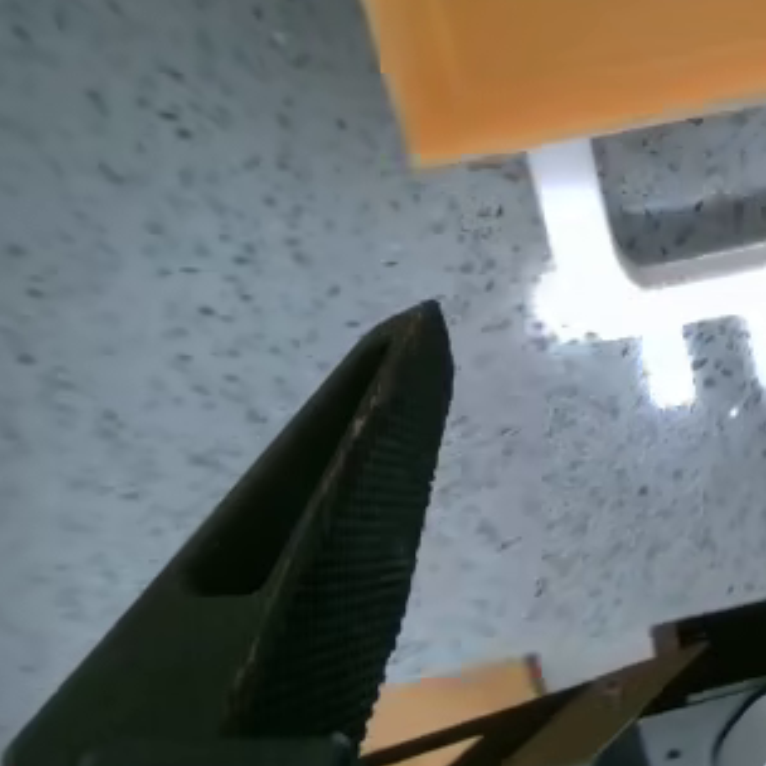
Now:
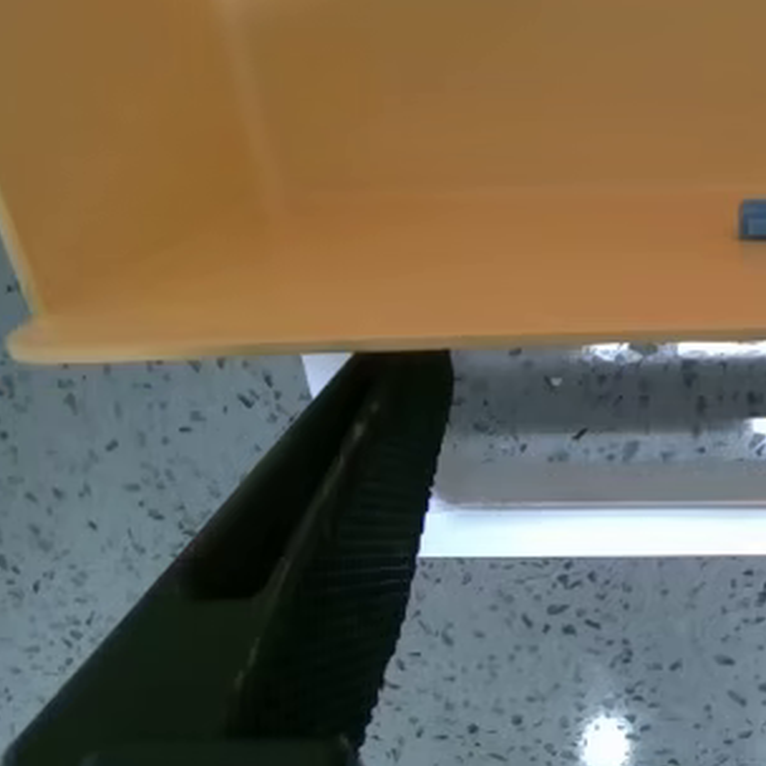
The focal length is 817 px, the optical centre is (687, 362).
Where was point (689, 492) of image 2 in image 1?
out of view
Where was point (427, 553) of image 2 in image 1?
[595, 328]
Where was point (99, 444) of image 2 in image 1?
[324, 291]
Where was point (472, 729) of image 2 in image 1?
[642, 491]
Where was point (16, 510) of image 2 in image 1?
[261, 364]
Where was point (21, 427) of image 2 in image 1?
[261, 288]
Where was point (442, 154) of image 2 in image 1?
out of view
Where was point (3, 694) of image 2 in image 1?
hidden
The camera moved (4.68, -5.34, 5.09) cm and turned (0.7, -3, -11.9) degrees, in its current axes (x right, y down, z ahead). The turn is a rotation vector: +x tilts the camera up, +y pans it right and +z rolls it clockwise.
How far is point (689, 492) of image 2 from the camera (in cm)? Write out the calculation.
Match in image 1: out of view, so can't triangulate
Depth by eye ≈ 18.2 cm
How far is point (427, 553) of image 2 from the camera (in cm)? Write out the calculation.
Match in image 1: (595, 328)
Lens distortion: small
Without the rotation = (595, 328) rotated by (-0.7, 3, 11.9) degrees = (646, 324)
Disparity in y = 324 - 553 = -229 px
Pixels from centre = 324 - 362 = -38 px
Depth = (focal length × move down - pixels from centre × move ahead) / disparity = (817 × (-5.34) - (-38) × 5.09) / (-229) = (-4362.78 - (-193.42)) / (-229) = -4169.36 / (-229) = 18.2 cm
